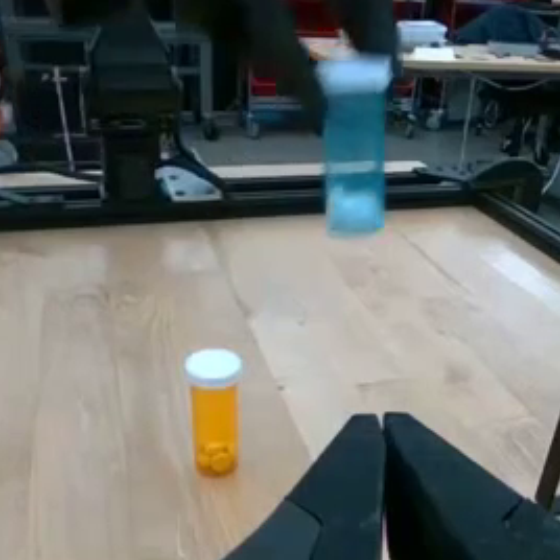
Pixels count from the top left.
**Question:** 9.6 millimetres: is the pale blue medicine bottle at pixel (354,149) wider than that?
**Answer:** Yes

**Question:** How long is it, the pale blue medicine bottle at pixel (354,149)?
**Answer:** Around 0.065 metres

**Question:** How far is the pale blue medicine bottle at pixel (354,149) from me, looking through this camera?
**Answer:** Around 0.241 metres

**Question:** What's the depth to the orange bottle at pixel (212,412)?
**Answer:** Around 0.323 metres

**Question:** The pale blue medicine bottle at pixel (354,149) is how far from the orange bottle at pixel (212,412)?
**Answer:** Around 0.147 metres

